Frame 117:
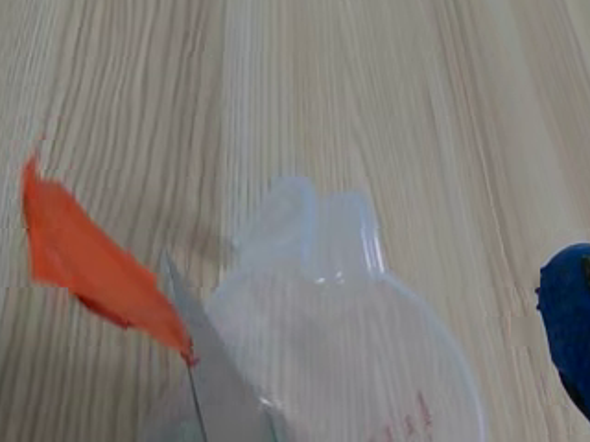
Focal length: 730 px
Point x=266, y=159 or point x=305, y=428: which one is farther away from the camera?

point x=266, y=159

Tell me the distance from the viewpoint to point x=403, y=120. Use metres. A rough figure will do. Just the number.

0.44

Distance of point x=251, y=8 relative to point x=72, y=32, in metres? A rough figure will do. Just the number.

0.12

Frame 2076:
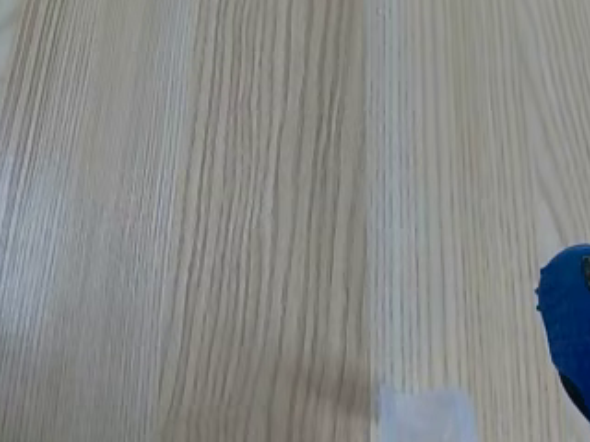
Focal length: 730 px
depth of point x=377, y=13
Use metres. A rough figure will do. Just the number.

0.37

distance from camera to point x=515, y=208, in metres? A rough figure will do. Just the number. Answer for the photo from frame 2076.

0.32

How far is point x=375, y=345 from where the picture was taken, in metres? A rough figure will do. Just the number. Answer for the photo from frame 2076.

0.30

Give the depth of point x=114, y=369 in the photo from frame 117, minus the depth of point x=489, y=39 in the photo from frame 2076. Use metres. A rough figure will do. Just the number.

-0.10

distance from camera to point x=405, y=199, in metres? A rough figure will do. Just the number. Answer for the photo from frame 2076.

0.33

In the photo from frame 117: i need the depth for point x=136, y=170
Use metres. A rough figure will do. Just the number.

0.32

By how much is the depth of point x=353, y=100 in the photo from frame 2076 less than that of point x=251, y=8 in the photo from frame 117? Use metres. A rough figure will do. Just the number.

0.08

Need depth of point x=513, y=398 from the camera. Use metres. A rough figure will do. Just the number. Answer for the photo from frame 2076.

0.28

